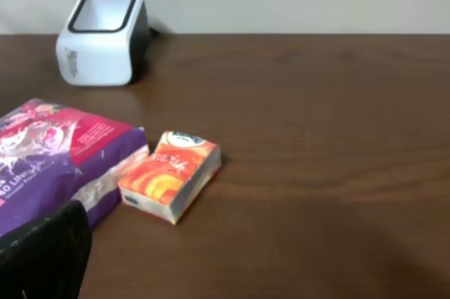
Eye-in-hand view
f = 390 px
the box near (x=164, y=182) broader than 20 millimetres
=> Yes
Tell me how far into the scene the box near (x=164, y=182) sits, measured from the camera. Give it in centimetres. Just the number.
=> 29.4
